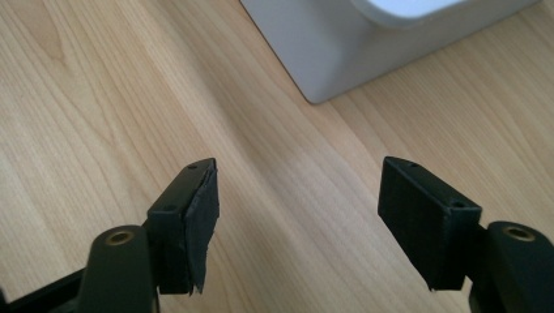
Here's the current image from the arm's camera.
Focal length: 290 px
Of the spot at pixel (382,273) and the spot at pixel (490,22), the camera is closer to the spot at pixel (382,273).
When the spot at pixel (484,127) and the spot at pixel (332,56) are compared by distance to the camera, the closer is the spot at pixel (332,56).
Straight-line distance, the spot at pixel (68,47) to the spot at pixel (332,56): 5.3 inches.
